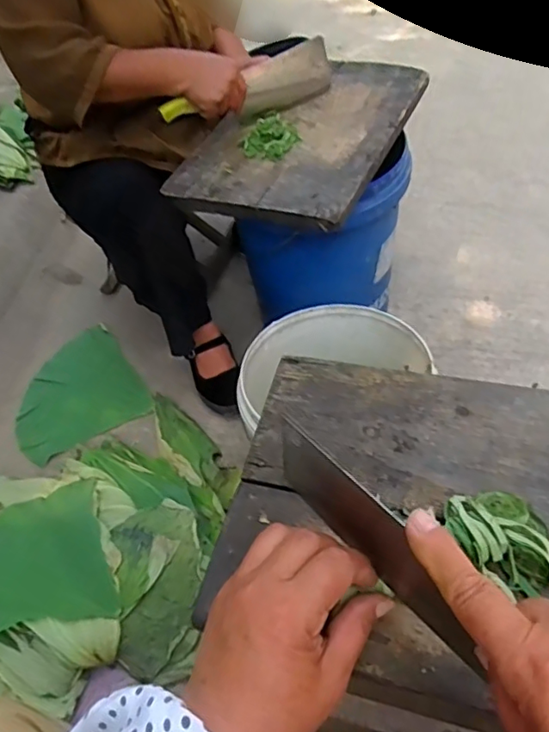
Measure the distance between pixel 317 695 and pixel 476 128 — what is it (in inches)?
68.43

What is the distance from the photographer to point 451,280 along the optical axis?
127.9cm

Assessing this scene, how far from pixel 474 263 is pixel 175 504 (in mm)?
867

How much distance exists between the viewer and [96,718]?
0.33 m

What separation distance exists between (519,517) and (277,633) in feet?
0.64

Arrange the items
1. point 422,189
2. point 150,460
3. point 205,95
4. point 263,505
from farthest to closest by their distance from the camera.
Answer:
point 422,189 → point 150,460 → point 205,95 → point 263,505

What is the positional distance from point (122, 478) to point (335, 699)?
731 millimetres

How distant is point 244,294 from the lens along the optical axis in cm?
133.9

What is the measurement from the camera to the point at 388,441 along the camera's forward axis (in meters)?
0.45

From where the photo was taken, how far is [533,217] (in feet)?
4.52

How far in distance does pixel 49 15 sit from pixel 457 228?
98.5 centimetres

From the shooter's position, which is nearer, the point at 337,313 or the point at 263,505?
the point at 263,505

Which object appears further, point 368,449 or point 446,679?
point 368,449

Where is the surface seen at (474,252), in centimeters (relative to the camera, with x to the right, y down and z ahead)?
(47.1, -26.7, 133.5)

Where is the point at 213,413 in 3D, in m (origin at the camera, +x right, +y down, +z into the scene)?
(-0.115, 0.090, 1.070)

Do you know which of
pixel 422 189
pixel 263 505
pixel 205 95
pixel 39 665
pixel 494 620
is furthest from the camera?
pixel 422 189

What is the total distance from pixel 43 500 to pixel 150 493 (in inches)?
6.52

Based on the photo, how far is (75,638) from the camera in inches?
29.54

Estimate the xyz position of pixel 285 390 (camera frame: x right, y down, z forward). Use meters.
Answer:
(0.009, 0.021, 0.495)

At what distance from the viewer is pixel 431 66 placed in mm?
1963

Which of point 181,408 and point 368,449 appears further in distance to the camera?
point 181,408

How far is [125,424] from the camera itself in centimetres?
110.7

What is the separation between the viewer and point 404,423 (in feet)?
1.51
